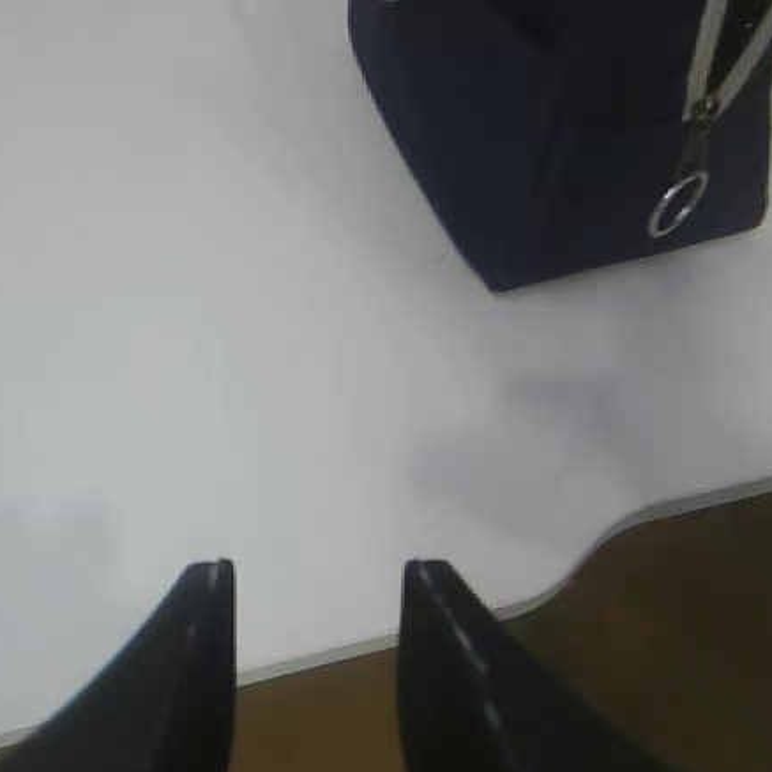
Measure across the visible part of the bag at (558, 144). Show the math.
Physical span ≈ 16.0 cm
Opposite edges: (398, 144), (769, 144)
Apparent span = 769 - 398 = 371 px
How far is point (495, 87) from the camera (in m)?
0.349
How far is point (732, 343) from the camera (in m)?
0.359
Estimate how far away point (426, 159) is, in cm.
41.1
